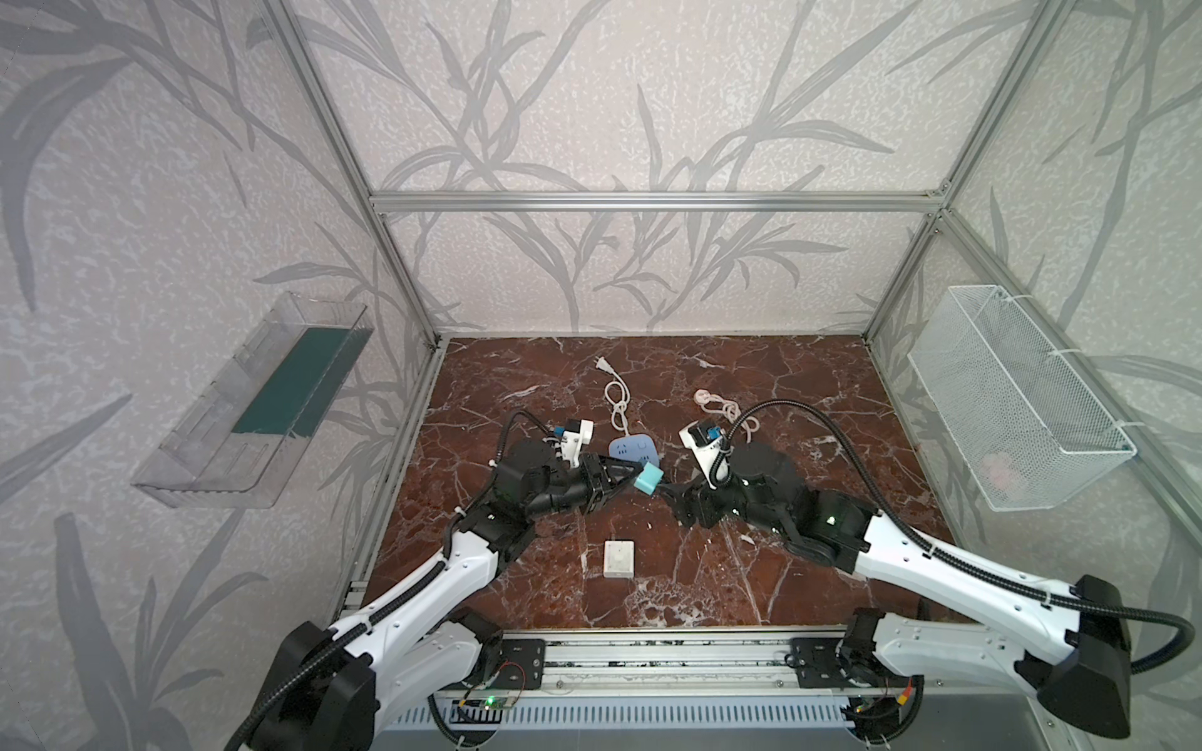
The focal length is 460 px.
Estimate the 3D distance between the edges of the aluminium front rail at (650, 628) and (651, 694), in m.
0.092
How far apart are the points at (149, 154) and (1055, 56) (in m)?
1.295
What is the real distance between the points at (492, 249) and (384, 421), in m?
0.472
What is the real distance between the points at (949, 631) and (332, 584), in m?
1.008
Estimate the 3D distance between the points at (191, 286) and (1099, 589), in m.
1.066
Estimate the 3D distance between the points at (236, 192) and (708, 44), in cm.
77.0
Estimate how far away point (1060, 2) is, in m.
0.708
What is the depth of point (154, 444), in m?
0.552
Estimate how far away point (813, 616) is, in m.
0.805
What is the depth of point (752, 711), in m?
0.717
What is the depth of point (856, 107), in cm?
85.6
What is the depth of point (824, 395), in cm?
112.1
